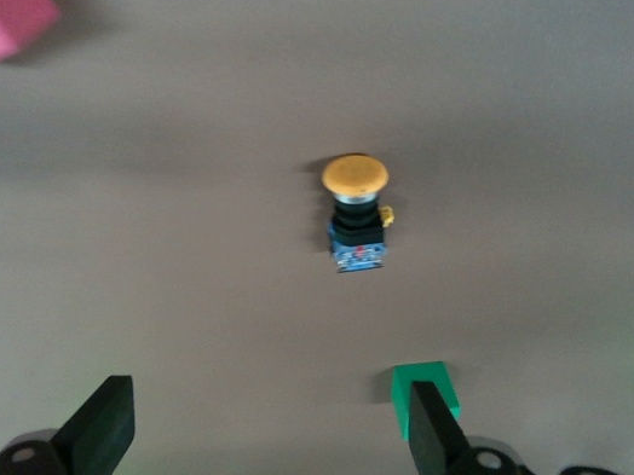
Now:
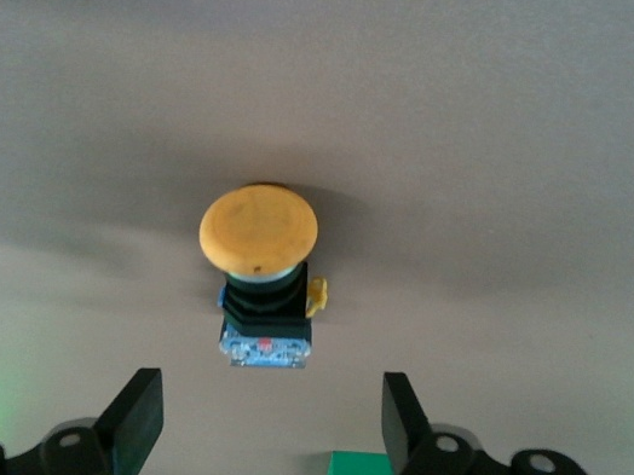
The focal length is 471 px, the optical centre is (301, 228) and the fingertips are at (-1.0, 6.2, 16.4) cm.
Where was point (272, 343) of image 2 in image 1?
[364, 249]
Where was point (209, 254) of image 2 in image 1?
[334, 189]
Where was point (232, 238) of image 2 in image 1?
[345, 179]
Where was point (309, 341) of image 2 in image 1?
[386, 243]
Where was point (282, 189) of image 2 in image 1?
[364, 155]
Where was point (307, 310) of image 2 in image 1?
[382, 223]
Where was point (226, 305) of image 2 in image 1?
[335, 227]
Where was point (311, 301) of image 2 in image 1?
[383, 219]
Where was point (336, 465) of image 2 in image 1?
[401, 378]
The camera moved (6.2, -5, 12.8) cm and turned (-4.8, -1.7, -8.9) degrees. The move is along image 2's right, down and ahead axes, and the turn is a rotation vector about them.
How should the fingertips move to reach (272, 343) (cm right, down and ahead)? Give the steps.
In image 1: (364, 249)
Lens distortion: small
With the camera's turn undone = (364, 249) rotated by (4.8, 1.7, 8.9) degrees = (377, 220)
Parallax in y = 220 - 343 = -123 px
Pixels from centre = 220 - 228 = -8 px
Depth = (focal length · move down - pixels from centre · move ahead) / parallax = (471 · (-5) - (-8) · 12.8) / (-123) = (-2355 - (-102.4)) / (-123) = -2252.6 / (-123) = 18.3 cm
Right of the camera = (x - centre x) · depth / focal length = (272 - 301) · 18.3 / 471 = -1.1 cm
Down from the camera = (y - centre y) · depth / focal length = (343 - 228) · 18.3 / 471 = 4.5 cm
Offset = (right, down, depth) - fingertips = (-1.1, 4.5, 18.3) - (-1.0, 6.2, 16.4) = (-0.1, -1.7, 1.9) cm
Is that point where the fingertips would close? no
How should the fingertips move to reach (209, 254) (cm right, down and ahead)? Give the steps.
In image 1: (334, 189)
Lens distortion: small
With the camera's turn undone = (334, 189) rotated by (4.8, 1.7, 8.9) degrees = (357, 156)
Parallax in x = 357 - 209 = 148 px
Pixels from centre = 357 - 301 = 56 px
Depth = (focal length · move right - pixels from centre · move ahead) / parallax = (471 · 6.2 - 56 · 12.8) / 148 = (2920.2 - 716.8) / 148 = 2203.4 / 148 = 14.9 cm
Right of the camera = (x - centre x) · depth / focal length = (209 - 301) · 14.9 / 471 = -2.9 cm
Down from the camera = (y - centre y) · depth / focal length = (254 - 228) · 14.9 / 471 = 0.8 cm
Offset = (right, down, depth) - fingertips = (-2.9, 0.8, 14.9) - (-1.0, 6.2, 16.4) = (-1.9, -5.4, -1.5) cm
Is that point where the fingertips would close? no
